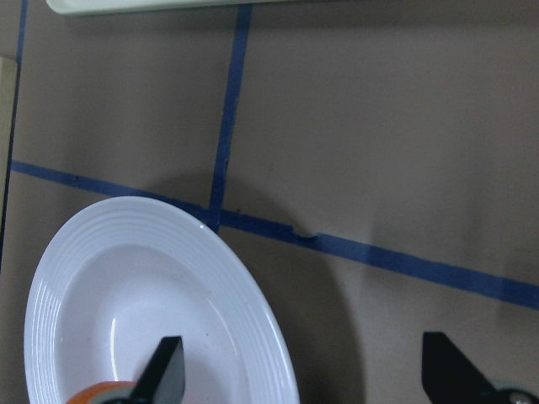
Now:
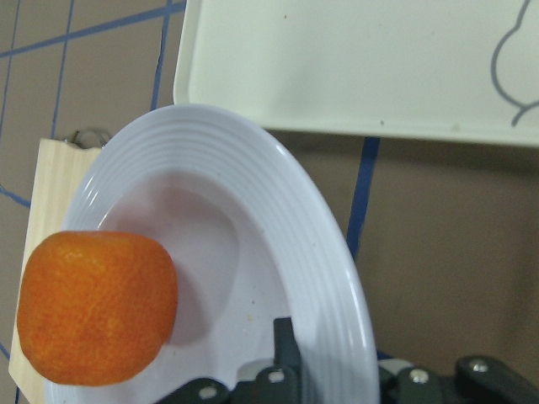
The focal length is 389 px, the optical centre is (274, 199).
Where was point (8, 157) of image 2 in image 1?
out of view
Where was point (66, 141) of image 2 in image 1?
out of view
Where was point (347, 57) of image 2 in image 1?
out of view
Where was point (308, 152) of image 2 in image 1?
[185, 30]
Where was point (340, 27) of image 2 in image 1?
out of view
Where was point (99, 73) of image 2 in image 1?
out of view
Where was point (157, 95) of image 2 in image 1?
out of view
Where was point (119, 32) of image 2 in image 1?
out of view
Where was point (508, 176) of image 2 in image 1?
[364, 29]
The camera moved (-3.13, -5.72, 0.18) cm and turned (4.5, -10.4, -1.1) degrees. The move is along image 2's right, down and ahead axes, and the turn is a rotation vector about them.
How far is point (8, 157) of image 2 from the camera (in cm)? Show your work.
Same point in image 1: out of view, so can't triangulate
Depth by eye ≈ 65.9 cm
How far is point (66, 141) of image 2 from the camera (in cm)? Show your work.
Same point in image 1: out of view, so can't triangulate
Depth by eye ≈ 49.1 cm
